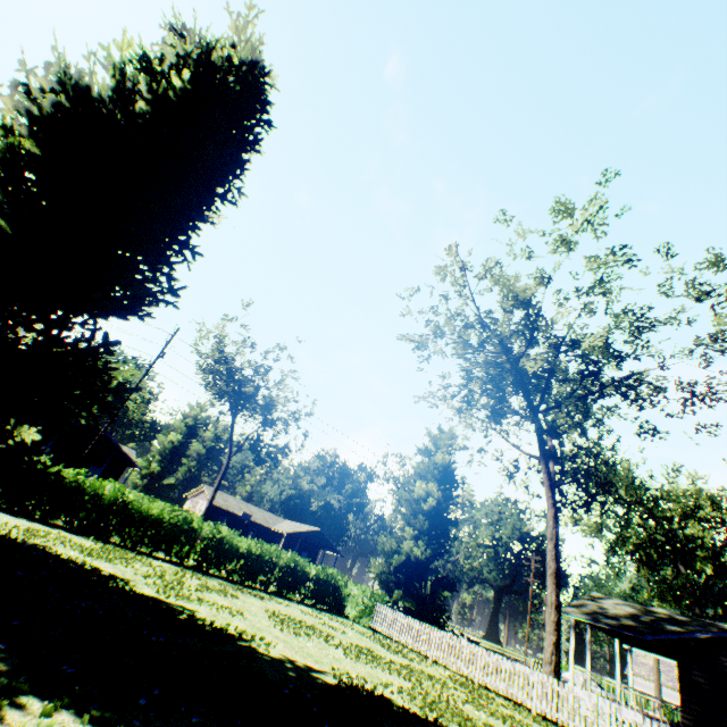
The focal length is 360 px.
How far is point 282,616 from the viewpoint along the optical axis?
14.3 meters

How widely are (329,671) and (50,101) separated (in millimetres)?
16329

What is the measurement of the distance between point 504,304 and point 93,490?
2148cm

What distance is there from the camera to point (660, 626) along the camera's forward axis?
20.6 metres

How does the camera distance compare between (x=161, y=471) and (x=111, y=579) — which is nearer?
(x=111, y=579)

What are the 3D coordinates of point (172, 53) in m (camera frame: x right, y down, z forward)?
(-6.45, -10.43, 12.25)

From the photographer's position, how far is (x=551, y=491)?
18984 mm

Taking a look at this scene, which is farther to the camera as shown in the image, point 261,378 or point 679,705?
point 261,378

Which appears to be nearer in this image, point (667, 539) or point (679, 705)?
point (679, 705)

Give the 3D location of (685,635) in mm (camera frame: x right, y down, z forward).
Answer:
(16210, 13694, 18297)

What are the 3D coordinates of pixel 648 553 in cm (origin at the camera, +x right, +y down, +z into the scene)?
(3033, 2028, 3875)

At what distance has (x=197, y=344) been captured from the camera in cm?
4259

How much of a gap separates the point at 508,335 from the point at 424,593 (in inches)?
817

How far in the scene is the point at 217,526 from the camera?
1927 centimetres

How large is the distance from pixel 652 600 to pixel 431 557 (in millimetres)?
27615

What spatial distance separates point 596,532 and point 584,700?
1374 inches

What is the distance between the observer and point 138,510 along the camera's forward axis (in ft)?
56.3

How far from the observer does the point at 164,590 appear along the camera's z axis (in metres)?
10.7

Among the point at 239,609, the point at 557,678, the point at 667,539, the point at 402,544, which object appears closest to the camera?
the point at 239,609

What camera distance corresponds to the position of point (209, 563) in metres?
18.9

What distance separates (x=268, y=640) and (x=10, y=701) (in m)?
7.53

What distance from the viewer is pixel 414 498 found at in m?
30.4

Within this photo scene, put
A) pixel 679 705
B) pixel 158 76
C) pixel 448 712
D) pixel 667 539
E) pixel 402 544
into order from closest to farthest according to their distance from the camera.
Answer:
pixel 448 712
pixel 158 76
pixel 679 705
pixel 402 544
pixel 667 539
